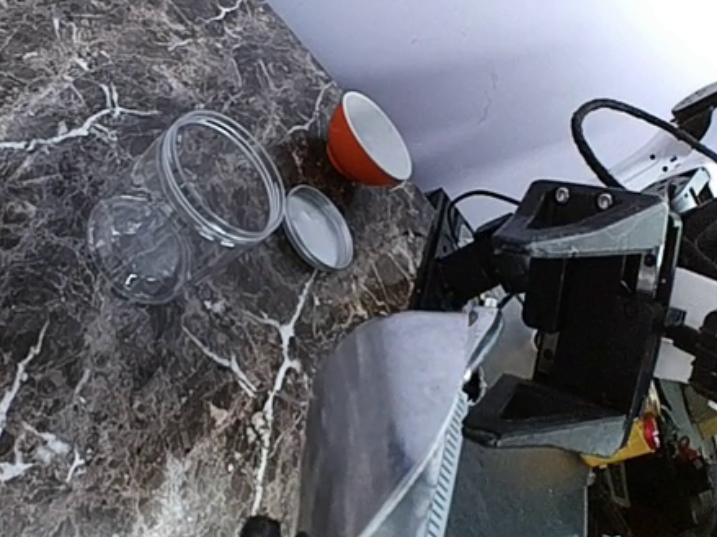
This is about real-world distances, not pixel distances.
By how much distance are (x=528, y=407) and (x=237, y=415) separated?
0.202m

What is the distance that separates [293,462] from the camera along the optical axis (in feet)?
1.247

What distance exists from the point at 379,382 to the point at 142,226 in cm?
30.6

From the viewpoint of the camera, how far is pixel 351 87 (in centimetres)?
80.8

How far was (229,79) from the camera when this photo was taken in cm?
53.2

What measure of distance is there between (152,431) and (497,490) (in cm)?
43.4

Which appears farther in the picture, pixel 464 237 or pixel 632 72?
pixel 464 237

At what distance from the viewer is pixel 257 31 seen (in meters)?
0.630

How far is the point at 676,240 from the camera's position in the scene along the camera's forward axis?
22.3cm

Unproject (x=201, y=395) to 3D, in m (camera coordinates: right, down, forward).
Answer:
(-0.099, 0.082, 0.343)

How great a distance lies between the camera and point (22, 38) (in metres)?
0.335

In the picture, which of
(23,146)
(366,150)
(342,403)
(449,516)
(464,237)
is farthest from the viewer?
(464,237)

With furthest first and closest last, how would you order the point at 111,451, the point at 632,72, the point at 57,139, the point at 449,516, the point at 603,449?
1. the point at 632,72
2. the point at 449,516
3. the point at 57,139
4. the point at 111,451
5. the point at 603,449

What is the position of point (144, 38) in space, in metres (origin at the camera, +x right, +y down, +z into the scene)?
(-0.190, -0.209, 0.452)

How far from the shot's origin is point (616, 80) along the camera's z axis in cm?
70.4

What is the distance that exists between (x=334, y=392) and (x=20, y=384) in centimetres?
22.5

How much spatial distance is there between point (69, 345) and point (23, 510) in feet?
0.321

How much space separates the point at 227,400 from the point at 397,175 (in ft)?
1.118

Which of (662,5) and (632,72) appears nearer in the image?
(662,5)

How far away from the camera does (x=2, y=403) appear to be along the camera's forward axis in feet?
0.771

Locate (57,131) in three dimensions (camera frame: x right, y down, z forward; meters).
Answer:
(-0.202, -0.093, 0.334)

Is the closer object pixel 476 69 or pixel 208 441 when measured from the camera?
pixel 208 441

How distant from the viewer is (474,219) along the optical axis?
2.840 ft
